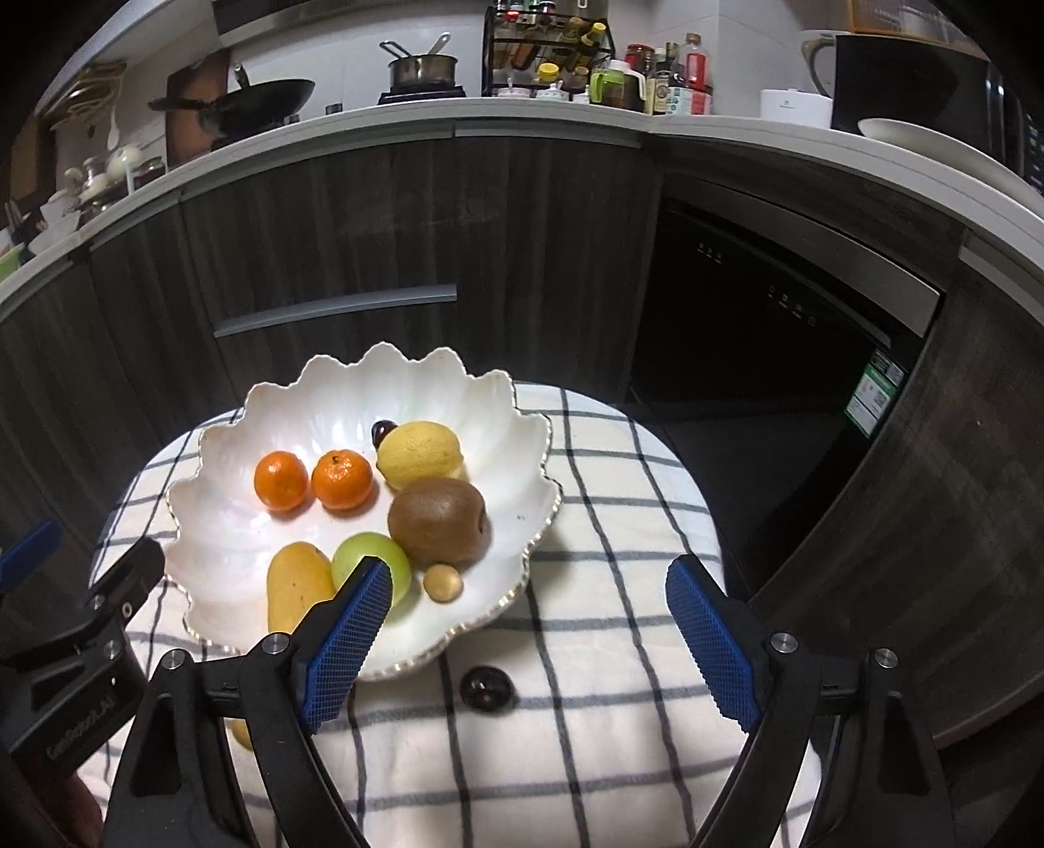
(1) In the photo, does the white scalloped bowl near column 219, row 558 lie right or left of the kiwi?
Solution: Left
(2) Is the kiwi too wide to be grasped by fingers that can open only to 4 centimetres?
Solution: Yes
